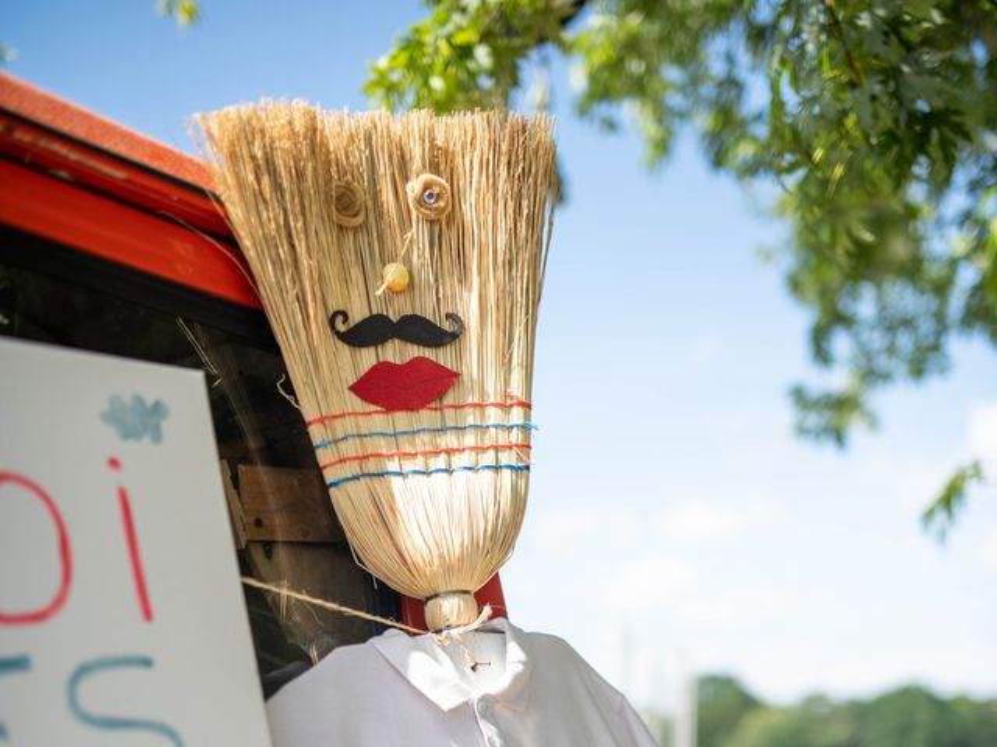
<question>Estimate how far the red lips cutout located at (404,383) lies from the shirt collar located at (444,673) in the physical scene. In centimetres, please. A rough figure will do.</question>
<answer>Straight-line distance, the shirt collar located at (444,673) to the red lips cutout located at (404,383): 23 centimetres.</answer>
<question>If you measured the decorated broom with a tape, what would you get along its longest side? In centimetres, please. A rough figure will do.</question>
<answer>The estimate for the length of the decorated broom is 41 centimetres.</answer>
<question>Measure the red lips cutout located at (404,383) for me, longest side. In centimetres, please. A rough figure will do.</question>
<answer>Lengthwise, the red lips cutout located at (404,383) comes in at around 9 centimetres.</answer>
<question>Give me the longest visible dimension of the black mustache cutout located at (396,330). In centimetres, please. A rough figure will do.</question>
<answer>The true length of the black mustache cutout located at (396,330), not its pixel size, is 10 centimetres.</answer>
